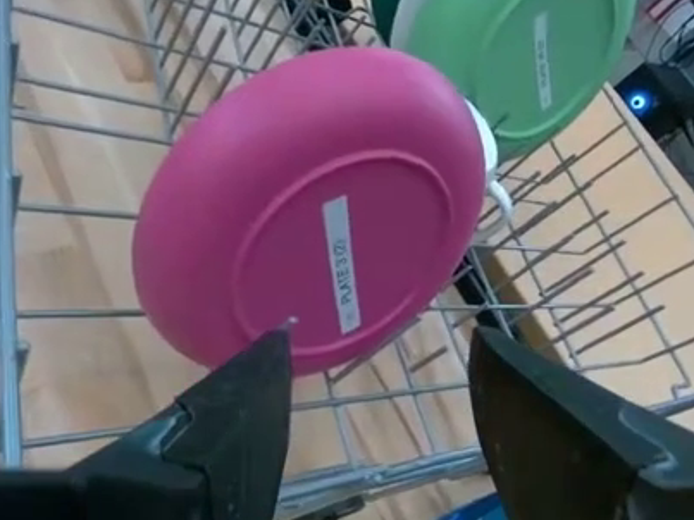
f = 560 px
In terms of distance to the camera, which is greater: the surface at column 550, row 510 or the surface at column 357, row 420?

surface at column 357, row 420

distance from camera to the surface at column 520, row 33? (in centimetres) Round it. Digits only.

46

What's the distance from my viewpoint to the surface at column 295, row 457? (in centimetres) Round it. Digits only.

36

